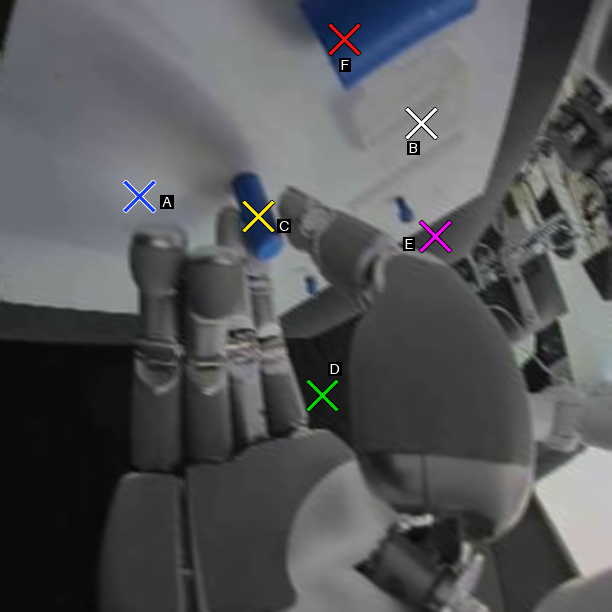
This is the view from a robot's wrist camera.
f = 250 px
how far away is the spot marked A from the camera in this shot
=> approximately 10.9 centimeters
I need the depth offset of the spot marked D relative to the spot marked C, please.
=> approximately 133.2 centimeters
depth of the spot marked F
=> approximately 5.8 centimeters
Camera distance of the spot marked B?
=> approximately 14.1 centimeters
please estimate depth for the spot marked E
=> approximately 37.8 centimeters
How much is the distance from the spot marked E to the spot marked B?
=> approximately 27.6 centimeters
